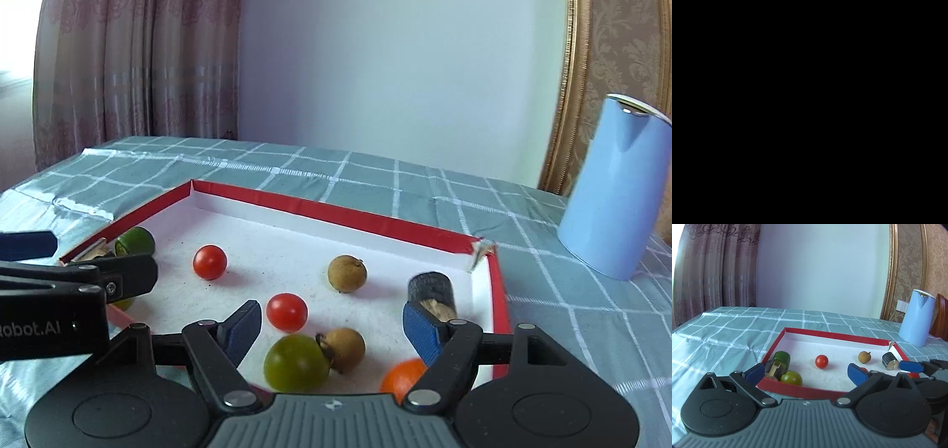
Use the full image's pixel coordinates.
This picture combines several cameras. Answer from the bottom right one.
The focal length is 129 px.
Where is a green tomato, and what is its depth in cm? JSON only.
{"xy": [791, 378], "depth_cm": 17.7}
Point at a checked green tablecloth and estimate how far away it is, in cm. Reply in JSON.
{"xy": [724, 334], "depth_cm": 32.4}
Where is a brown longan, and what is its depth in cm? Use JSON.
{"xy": [864, 357], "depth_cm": 26.2}
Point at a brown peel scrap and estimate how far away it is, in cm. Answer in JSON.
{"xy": [773, 369], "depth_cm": 18.8}
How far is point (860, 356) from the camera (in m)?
0.271
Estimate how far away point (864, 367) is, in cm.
25.9
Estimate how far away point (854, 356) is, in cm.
29.3
